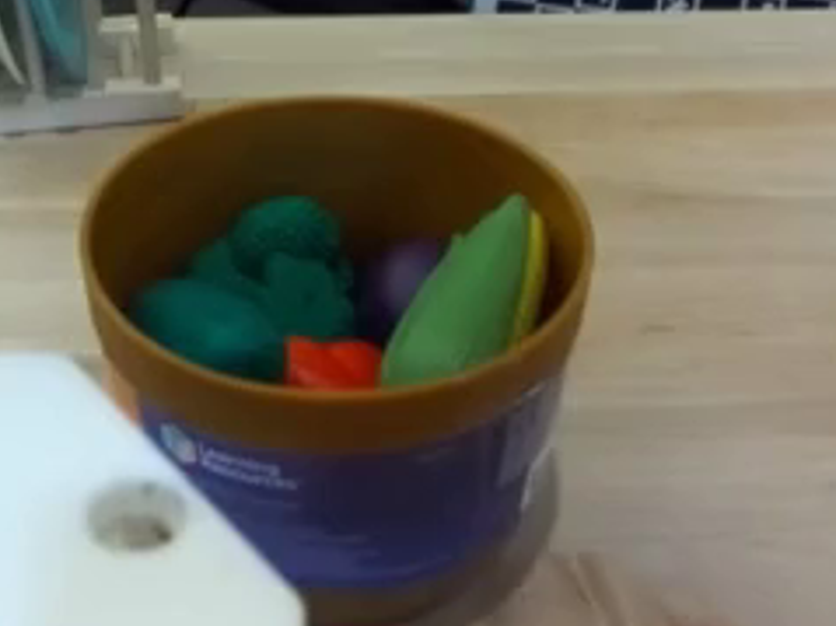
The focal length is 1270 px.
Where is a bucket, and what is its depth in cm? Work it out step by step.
Location: (379, 484)
Edge pixels: (110, 365), (561, 365)
Apparent span = 561 - 110 = 451 px
Physical span ≈ 11.1 cm
Depth = focal length · physical span / apparent span = 1270 · 11.1 / 451 = 31.3 cm
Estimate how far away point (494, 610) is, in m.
0.35
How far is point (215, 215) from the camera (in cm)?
40.5
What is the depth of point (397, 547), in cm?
32.0
